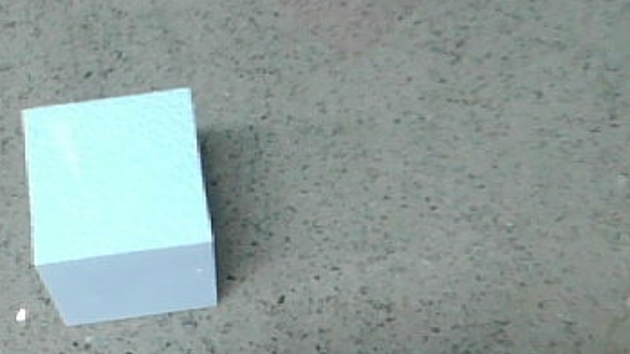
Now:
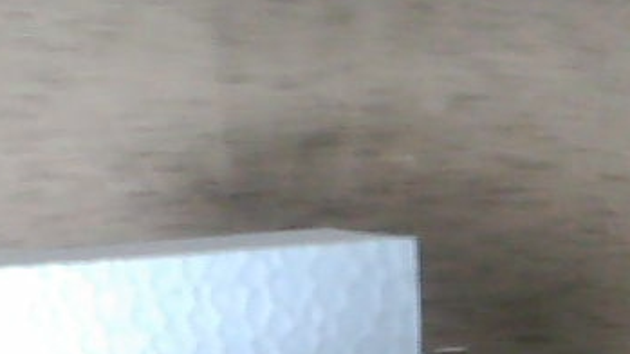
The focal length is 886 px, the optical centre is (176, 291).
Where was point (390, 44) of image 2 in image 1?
[57, 47]
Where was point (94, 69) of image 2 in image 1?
out of view
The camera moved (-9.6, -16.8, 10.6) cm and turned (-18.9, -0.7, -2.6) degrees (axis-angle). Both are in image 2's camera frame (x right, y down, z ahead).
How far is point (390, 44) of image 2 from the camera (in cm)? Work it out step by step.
Match in image 1: (57, 47)
Lens distortion: small
Without the rotation = (57, 47) rotated by (18.9, 0.7, 2.6) degrees = (70, -319)
Shift in y = -319 - 44 = -363 px
Pixels from centre = -319 - 291 = -610 px
Depth = (focal length × move down - pixels from centre × move ahead) / shift = (886 × (-16.8) - (-610) × 10.6) / (-363) = (-14884.8 - (-6466)) / (-363) = -8418.8 / (-363) = 23.2 cm
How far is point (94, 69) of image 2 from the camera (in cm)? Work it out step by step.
Match in image 1: out of view, so can't triangulate
Depth by eye ≈ 23.7 cm
